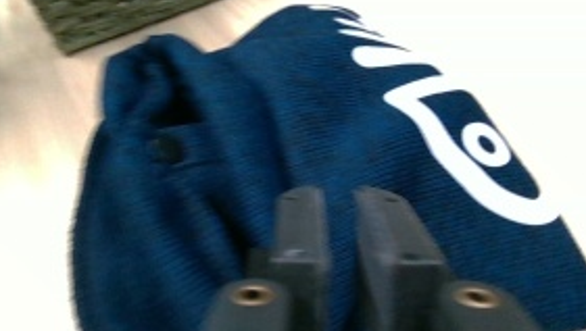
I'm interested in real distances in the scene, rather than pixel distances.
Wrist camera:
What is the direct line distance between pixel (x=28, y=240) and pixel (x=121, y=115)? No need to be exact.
11 cm.
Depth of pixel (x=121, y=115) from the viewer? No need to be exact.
16 cm.
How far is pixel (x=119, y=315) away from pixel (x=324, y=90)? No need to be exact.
10 cm.
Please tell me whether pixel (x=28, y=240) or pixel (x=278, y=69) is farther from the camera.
Pixel (x=28, y=240).
